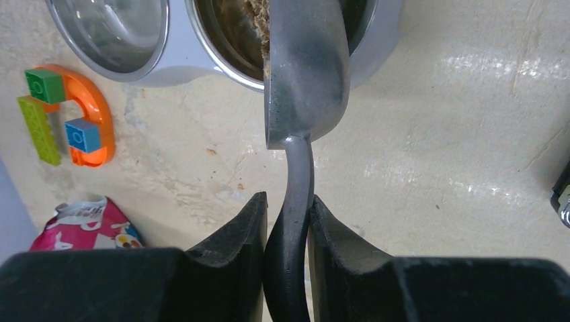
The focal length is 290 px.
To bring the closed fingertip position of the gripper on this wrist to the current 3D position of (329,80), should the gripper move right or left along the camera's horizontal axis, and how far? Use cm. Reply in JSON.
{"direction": "right", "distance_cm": 1.9}

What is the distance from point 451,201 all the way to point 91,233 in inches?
16.90

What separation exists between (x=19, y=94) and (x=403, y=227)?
21.19 inches

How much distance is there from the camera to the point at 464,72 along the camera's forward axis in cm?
20.6

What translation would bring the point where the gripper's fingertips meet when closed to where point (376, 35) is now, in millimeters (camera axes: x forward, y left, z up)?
(38, -57, 109)

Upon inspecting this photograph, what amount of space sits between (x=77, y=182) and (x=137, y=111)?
0.210 meters

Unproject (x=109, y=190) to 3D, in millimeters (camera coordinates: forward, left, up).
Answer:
(428, 268, -38)

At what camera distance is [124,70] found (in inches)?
10.24

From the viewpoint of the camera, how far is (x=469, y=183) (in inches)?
9.30

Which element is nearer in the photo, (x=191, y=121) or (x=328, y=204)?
(x=328, y=204)

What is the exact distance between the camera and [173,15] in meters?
0.215

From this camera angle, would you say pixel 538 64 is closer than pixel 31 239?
Yes

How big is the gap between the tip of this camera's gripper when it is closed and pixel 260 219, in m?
0.041

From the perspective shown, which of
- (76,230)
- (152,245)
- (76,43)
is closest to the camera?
(76,43)

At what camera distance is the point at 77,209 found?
0.419m

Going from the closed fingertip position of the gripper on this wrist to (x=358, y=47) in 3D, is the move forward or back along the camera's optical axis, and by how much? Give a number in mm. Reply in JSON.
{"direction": "forward", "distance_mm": 30}

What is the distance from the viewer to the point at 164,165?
0.361m

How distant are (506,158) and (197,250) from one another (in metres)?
0.237

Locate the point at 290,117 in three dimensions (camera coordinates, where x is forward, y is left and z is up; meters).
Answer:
(0.126, 0.000, 0.020)

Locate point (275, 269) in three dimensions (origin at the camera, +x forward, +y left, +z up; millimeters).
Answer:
(111, 6, -40)

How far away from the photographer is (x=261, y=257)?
111 millimetres

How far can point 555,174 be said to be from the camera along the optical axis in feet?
0.694

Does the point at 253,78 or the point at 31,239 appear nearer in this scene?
the point at 253,78

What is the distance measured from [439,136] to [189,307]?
0.234 metres

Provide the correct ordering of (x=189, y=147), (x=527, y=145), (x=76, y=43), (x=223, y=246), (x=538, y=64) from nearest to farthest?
(x=223, y=246) → (x=538, y=64) → (x=527, y=145) → (x=76, y=43) → (x=189, y=147)

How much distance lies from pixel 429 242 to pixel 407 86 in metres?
0.147

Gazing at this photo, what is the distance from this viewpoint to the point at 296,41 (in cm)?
12.0
